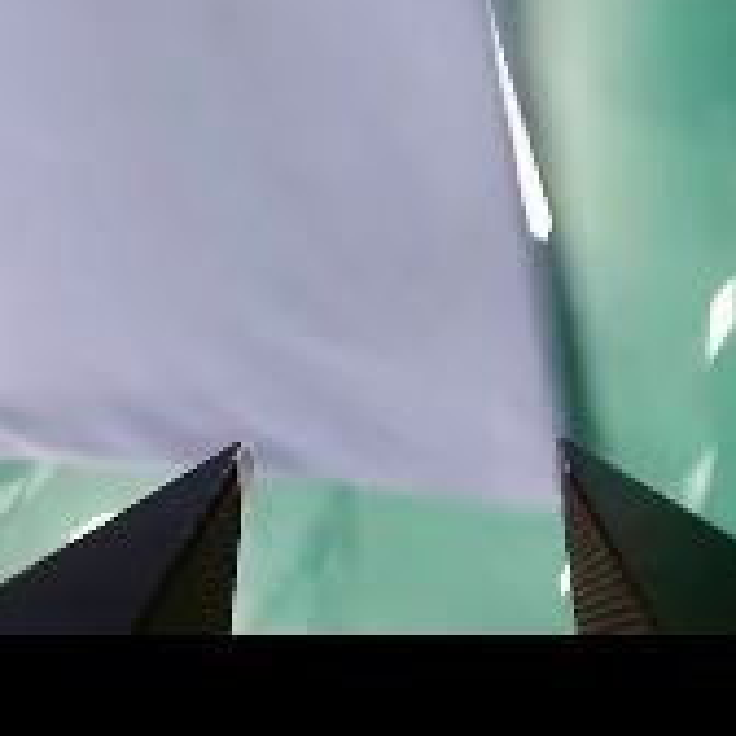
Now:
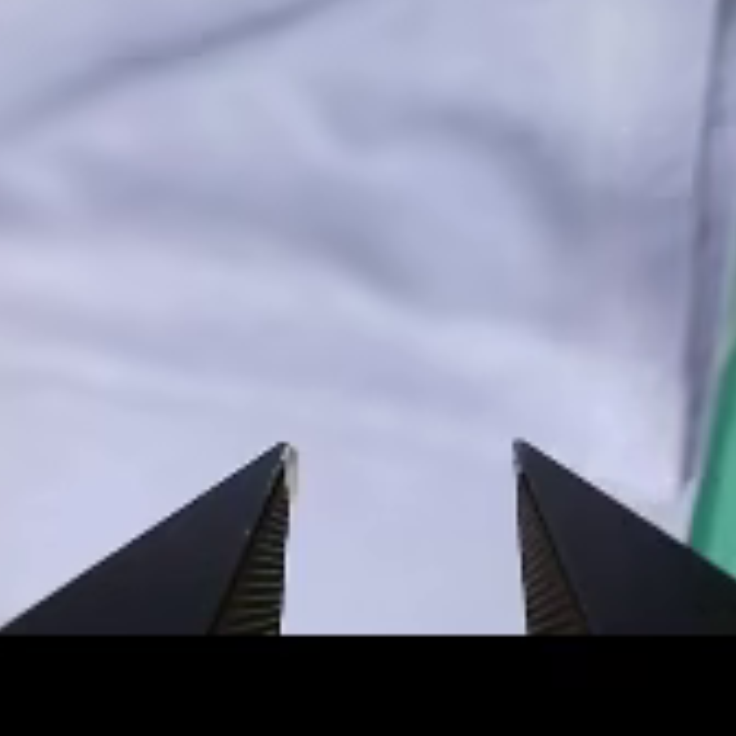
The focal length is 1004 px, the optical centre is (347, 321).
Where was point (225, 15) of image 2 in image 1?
out of view
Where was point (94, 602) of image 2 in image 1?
on the gripper
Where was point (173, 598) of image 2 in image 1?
on the gripper
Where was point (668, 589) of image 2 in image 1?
on the gripper
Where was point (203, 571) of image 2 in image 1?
on the gripper
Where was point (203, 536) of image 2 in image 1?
on the gripper
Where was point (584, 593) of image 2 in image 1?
on the gripper
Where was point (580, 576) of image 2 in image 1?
on the gripper
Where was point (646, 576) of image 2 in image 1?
on the gripper
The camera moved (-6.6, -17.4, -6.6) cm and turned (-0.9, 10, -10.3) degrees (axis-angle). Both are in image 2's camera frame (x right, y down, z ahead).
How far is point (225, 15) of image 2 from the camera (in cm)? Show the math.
In image 1: out of view, so can't triangulate
Depth ≈ 23.5 cm
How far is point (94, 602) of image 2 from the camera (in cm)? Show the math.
In image 1: it moves with the camera, so can't triangulate
Depth ≈ 11.1 cm
